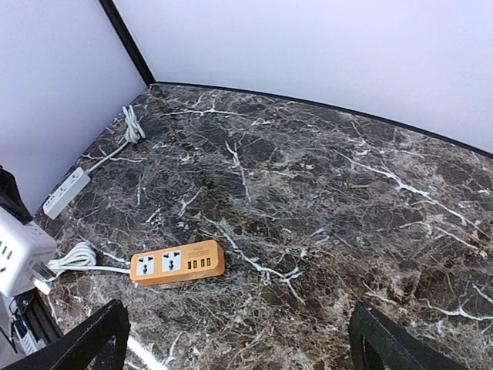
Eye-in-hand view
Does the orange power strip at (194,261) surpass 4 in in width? no
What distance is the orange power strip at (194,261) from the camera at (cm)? The orange power strip at (194,261) sits about 38.5 cm away.
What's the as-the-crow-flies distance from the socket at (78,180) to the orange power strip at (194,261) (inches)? That's roughly 17.3 in.
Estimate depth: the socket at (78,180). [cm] About 60.7 cm.
